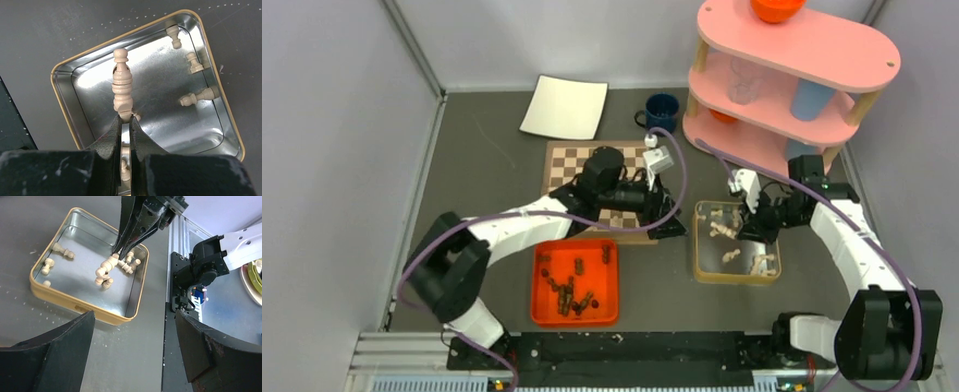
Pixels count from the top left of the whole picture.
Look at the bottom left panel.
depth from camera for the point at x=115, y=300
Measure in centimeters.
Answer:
Approximately 33.9 cm.
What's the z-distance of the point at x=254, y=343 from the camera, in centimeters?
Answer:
Approximately 54.3 cm.
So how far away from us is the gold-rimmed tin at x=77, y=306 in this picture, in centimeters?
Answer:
Approximately 26.8 cm.
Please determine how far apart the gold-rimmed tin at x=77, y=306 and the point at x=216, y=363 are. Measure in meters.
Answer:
Approximately 0.235 m.
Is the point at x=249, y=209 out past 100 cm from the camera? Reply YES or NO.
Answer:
NO.
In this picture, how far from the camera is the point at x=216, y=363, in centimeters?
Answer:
Approximately 7.2 cm.
